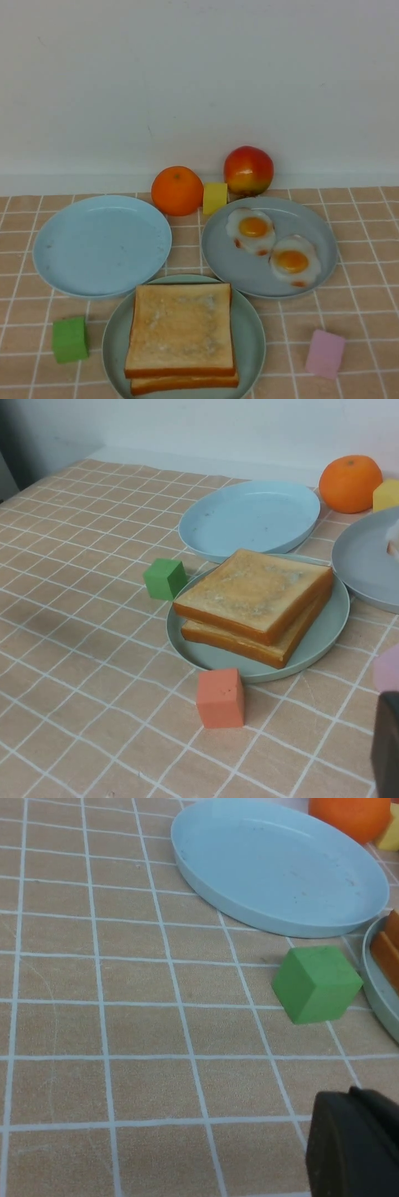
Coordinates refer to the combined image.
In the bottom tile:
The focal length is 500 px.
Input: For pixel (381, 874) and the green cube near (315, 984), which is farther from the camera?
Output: pixel (381, 874)
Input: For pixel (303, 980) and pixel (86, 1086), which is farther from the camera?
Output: pixel (303, 980)
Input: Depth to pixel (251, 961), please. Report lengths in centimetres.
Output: 34.2
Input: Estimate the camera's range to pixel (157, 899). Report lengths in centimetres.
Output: 36.3
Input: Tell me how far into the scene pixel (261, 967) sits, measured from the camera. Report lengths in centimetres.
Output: 34.1
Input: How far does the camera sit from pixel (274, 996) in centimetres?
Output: 32.4
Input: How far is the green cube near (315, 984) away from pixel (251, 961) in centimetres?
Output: 6.2
